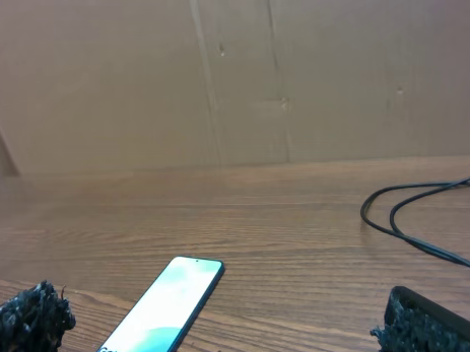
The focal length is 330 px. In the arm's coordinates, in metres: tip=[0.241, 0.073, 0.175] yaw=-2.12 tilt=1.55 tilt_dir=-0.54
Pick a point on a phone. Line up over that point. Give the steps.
Phone: at (141, 344)
Going straight down, the gripper lands: below the image
Gap right in the image ≈ -0.128 m
Gap up in the image ≈ 0.152 m
Image right, in the arm's axes = (cos(yaw), sin(yaw)) = (cos(-2.12), sin(-2.12)) = (-0.522, -0.853)
Image up, in the arm's axes = (-sin(yaw), cos(yaw)) = (0.853, -0.522)
Move = gap right · image right + gap up · image up = -0.128 · (-0.522, -0.853) + 0.152 · (0.853, -0.522) = (0.196, 0.030) m
New position = tip + move = (0.241, 0.073) + (0.196, 0.030) = (0.437, 0.103) m
Distance to move = √(0.196² + 0.030²) = 0.198 m
Lined up to begin with (within 0.02 m)? 0.198 ≥ 0.02, so no
